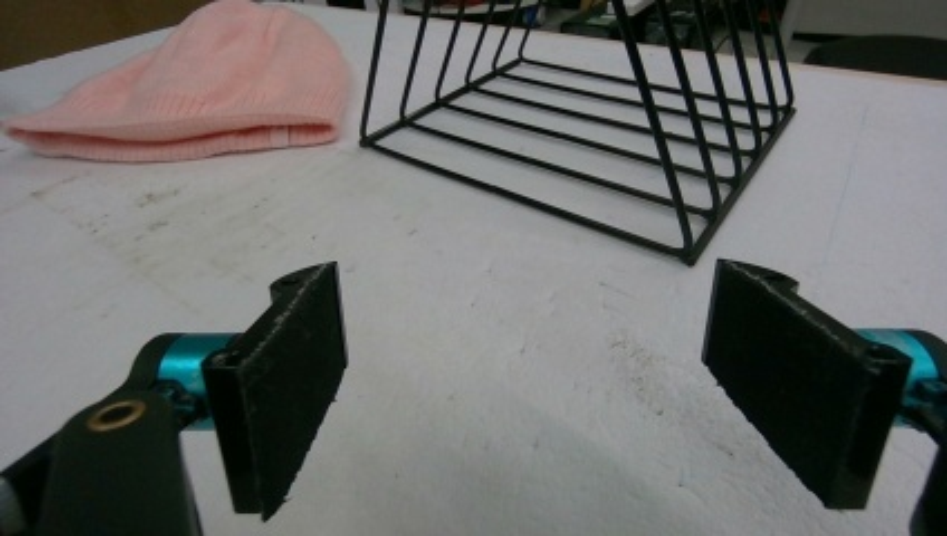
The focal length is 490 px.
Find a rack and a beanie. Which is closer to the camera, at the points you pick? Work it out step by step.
Rack: at (581, 123), depth: about 28.1 cm
Beanie: at (202, 85), depth: about 31.1 cm
Depths: 28.1 < 31.1
Answer: rack
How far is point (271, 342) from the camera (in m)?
0.070
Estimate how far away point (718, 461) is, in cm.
12.6
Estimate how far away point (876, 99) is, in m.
0.280
